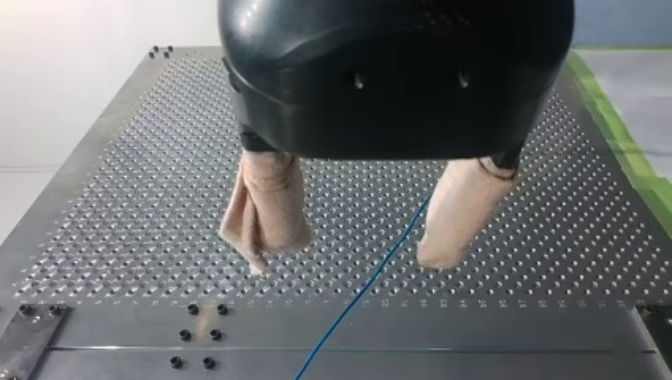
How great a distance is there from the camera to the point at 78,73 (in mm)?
1095

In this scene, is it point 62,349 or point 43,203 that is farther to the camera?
point 43,203

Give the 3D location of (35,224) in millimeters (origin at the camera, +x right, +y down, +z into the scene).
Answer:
(-386, 24, 611)

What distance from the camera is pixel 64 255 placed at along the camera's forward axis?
569 mm

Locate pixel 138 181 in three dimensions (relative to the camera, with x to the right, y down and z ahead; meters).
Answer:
(-0.285, -0.033, 0.678)

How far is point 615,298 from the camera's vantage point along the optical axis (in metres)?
0.506

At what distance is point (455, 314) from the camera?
495 millimetres

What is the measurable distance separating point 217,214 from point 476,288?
1.085 ft

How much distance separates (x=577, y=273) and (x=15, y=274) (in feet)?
2.065

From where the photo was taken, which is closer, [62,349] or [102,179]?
[62,349]

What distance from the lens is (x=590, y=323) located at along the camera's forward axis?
1.585ft

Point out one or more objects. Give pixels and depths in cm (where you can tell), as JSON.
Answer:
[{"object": "table", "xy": [119, 197], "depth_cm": 65.2}, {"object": "blue cable", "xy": [373, 277]}]

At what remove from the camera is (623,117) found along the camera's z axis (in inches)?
30.60

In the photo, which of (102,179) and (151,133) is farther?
(151,133)

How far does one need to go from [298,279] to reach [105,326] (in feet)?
0.661

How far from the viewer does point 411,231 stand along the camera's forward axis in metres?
0.584

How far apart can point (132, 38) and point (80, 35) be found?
4.55 inches

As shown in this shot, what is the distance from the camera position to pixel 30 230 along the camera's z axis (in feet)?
1.975
